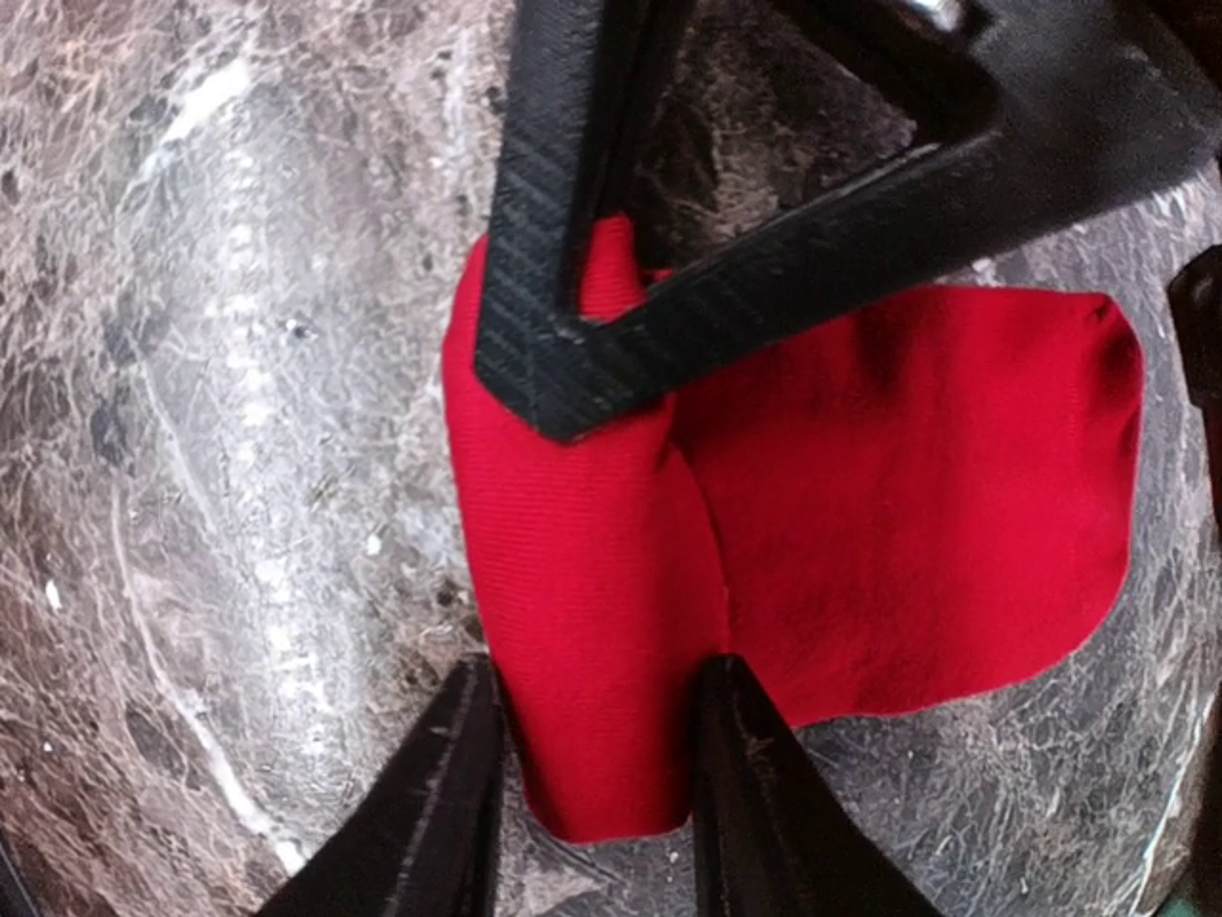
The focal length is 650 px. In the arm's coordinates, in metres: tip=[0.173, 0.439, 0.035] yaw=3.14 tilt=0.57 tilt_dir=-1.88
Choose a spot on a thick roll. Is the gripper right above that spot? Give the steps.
Thick roll: pixel (585, 574)
Going straight down, the gripper lands at: (600, 693)
Offset right in the picture ≈ -0.002 m
Offset up in the picture ≈ 0.016 m
Picture right, in the arm's axes = (cos(yaw), sin(yaw)) = (cos(3.14), sin(3.14)) = (-1.000, 0.002)
Picture up, in the arm's axes = (-sin(yaw), cos(yaw)) = (-0.002, -1.000)
Move = offset right × picture right + offset up × picture up = -0.002 × (-1.000, 0.002) + 0.016 × (-0.002, -1.000) = (0.002, -0.016) m
Target = tip + move = (0.173, 0.439) + (0.002, -0.016) = (0.175, 0.423) m
Distance to move = √(0.002² + (-0.016)²) = 0.016 m
Lined up (within 0.02 m)? 0.016 < 0.02, so yes
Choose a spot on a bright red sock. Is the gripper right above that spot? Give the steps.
Bright red sock: pixel (917, 495)
Going straight down, the gripper lands at: (600, 693)
Offset right in the picture ≈ 0.059 m
Offset up in the picture ≈ 0.022 m
Picture right, in the arm's axes = (cos(yaw), sin(yaw)) = (cos(3.14), sin(3.14)) = (-1.000, 0.002)
Picture up, in the arm's axes = (-sin(yaw), cos(yaw)) = (-0.002, -1.000)
Move = offset right × picture right + offset up × picture up = 0.059 × (-1.000, 0.002) + 0.022 × (-0.002, -1.000) = (-0.059, -0.022) m
Target = tip + move = (0.173, 0.439) + (-0.059, -0.022) = (0.114, 0.417) m
Distance to move = √((-0.059)² + (-0.022)²) = 0.063 m
Lined up (within 0.02 m)? 0.063 ≥ 0.02, so no
